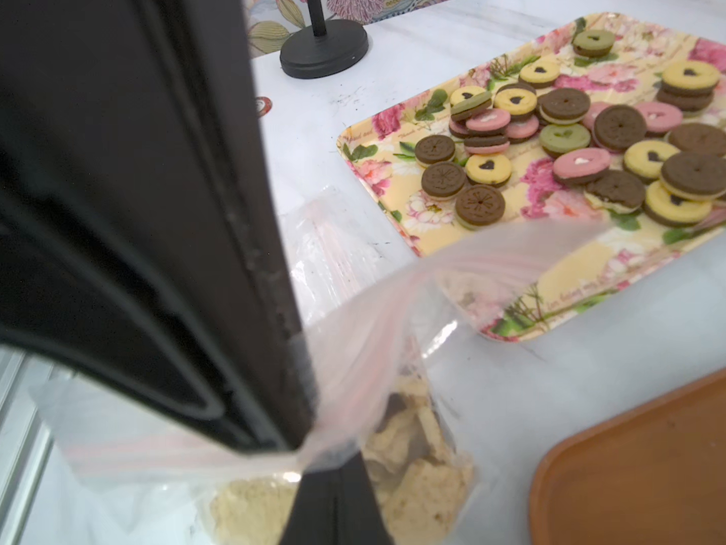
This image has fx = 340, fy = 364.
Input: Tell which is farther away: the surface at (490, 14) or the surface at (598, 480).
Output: the surface at (490, 14)
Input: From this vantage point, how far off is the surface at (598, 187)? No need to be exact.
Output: 9 inches
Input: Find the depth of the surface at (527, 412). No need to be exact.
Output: 7 inches
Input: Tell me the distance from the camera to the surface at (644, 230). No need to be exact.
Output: 9 inches
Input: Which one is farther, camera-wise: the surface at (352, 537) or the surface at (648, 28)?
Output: the surface at (648, 28)
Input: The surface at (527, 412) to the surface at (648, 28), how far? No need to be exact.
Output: 14 inches
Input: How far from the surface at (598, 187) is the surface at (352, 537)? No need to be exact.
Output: 9 inches
